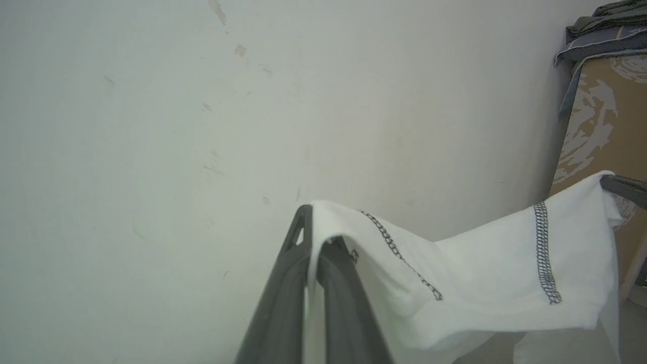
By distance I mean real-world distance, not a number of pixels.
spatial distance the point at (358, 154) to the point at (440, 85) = 24 cm
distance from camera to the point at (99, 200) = 34 cm
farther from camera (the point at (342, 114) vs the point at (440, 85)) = the point at (440, 85)
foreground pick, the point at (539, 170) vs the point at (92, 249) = the point at (92, 249)
